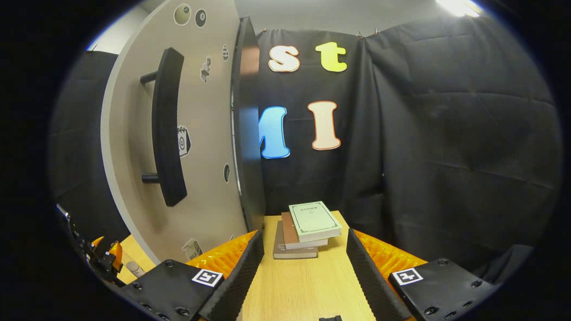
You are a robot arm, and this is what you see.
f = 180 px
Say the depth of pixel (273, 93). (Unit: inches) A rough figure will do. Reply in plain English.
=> The camera is separated from pixel (273, 93) by 34 inches.
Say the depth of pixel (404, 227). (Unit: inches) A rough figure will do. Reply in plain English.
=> The camera is separated from pixel (404, 227) by 27 inches.
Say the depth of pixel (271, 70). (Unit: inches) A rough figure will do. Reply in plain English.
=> The camera is separated from pixel (271, 70) by 33 inches.
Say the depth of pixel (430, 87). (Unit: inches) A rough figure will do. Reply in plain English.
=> The camera is separated from pixel (430, 87) by 20 inches.
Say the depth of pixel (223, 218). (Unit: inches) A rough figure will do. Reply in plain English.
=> The camera is separated from pixel (223, 218) by 13 inches.
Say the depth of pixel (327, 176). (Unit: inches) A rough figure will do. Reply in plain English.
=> The camera is separated from pixel (327, 176) by 37 inches.
